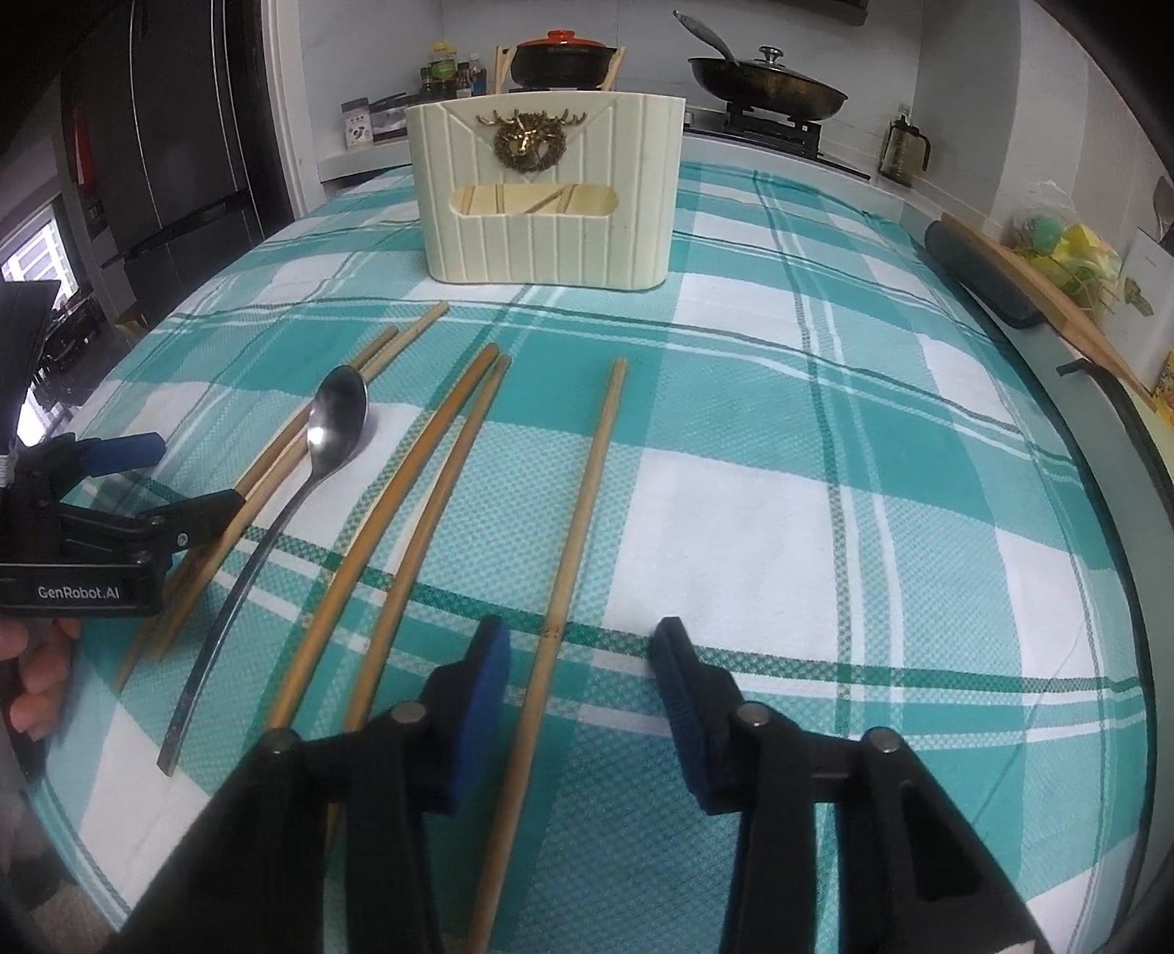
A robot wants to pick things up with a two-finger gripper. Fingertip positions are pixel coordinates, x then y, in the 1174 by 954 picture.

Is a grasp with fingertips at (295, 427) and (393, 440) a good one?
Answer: Yes

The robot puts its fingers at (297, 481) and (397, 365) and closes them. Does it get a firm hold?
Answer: No

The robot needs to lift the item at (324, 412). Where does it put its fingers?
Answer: [[306, 426], [391, 420]]

